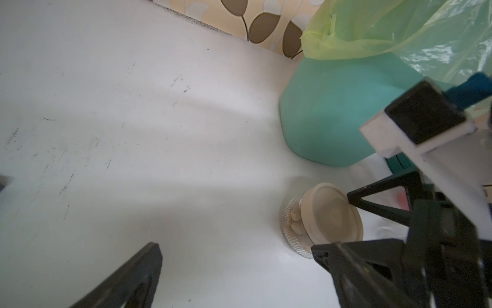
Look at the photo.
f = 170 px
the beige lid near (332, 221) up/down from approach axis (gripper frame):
down by 0.079 m
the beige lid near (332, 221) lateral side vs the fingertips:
right
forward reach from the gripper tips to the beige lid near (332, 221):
0.092 m
